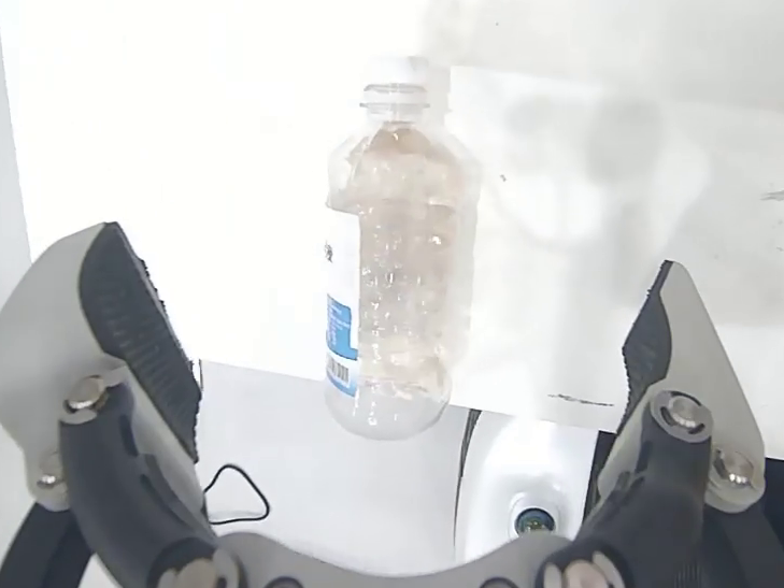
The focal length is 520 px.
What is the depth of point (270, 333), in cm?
31.5
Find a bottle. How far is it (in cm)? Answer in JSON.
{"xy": [398, 246], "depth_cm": 20.5}
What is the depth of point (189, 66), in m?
0.28
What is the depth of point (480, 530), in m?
0.68
